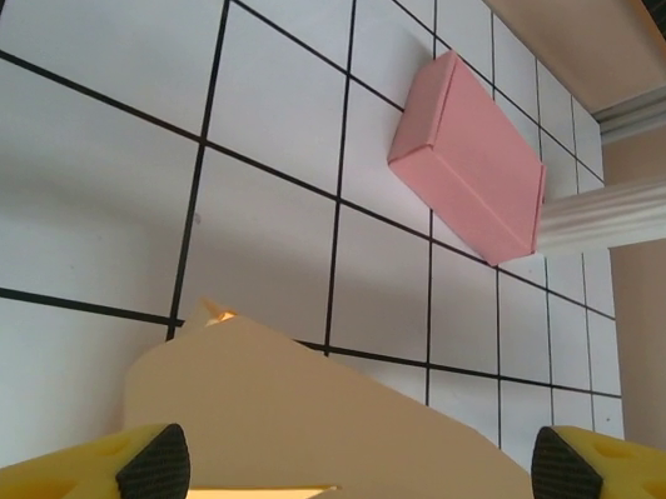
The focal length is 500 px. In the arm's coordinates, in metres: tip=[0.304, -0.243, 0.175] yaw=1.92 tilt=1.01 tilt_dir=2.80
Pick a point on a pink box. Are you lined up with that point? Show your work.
Pink box: at (457, 151)
Going straight down, the gripper lands at: (79, 417)
Error right in the image ≈ 0.221 m
Error up in the image ≈ 0.187 m
Image right, in the arm's axes = (cos(yaw), sin(yaw)) = (cos(1.92), sin(1.92)) = (-0.342, 0.940)
Image up, in the arm's axes = (-sin(yaw), cos(yaw)) = (-0.940, -0.342)
Move = error right × image right + error up × image up = 0.221 × (-0.342, 0.940) + 0.187 × (-0.940, -0.342) = (-0.251, 0.144) m
New position = tip + move = (0.304, -0.243) + (-0.251, 0.144) = (0.053, -0.099) m
Distance to move = √((-0.251)² + 0.144²) = 0.289 m
Lined up (within 0.02 m)? 0.289 ≥ 0.02, so no
